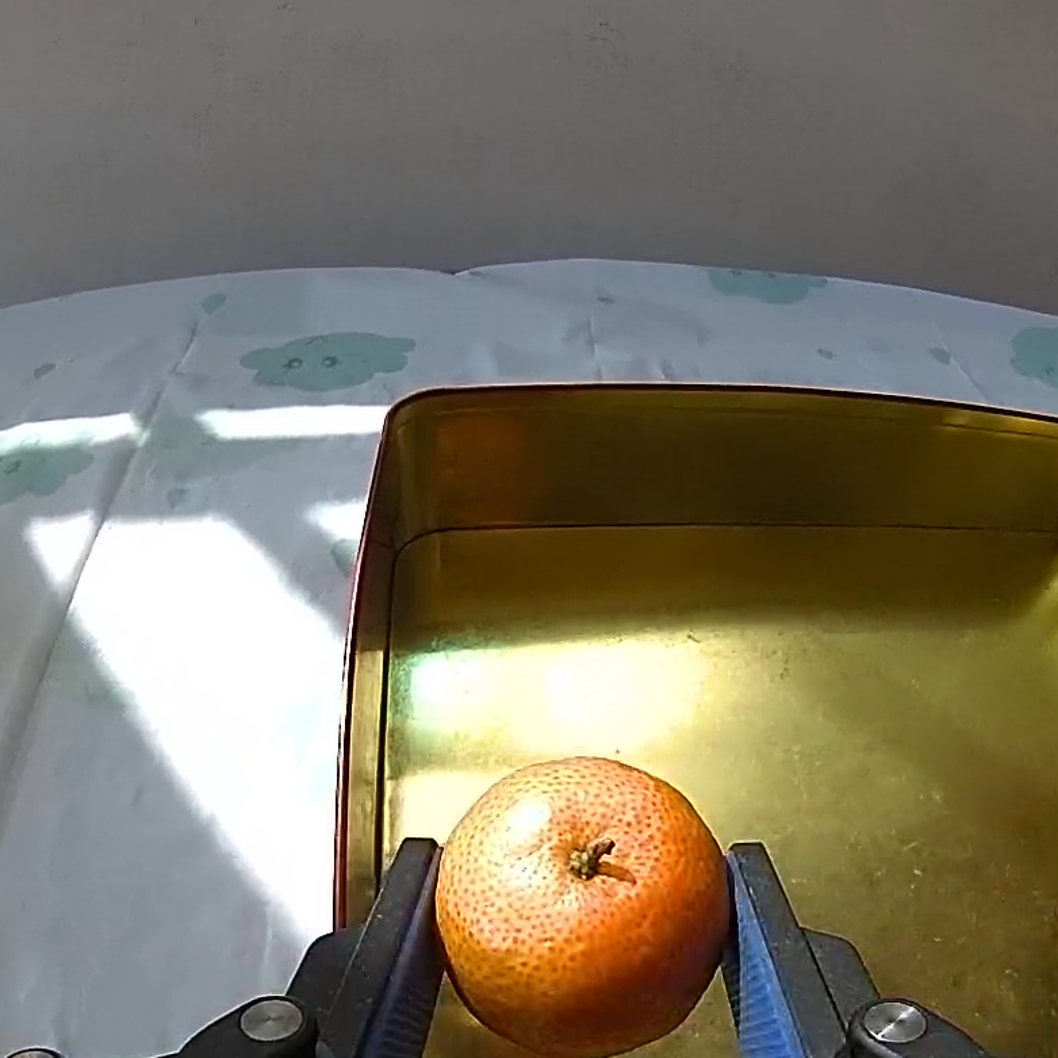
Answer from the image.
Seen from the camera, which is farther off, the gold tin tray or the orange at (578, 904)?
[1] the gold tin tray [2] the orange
1
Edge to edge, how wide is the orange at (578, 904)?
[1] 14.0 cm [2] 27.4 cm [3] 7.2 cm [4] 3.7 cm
4
